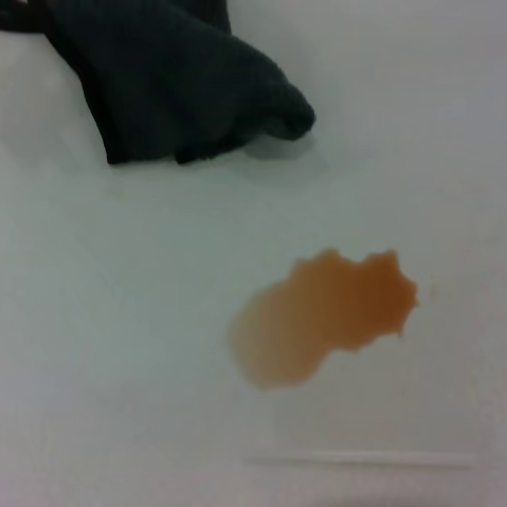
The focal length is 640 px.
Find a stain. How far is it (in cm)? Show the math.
Position in the image: (337, 303)
Endpoints: (297, 263), (339, 349)
Span in pixels = √((339 - 297)² + (349 - 263)²) = 96 px
Physical span ≈ 3.9 cm
Distance from the camera = focal length × physical span / span in pixels = 640 × 3.9 / 96 = 26.0 cm
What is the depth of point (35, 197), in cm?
26.7
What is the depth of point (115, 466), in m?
0.22
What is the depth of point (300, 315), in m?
0.26
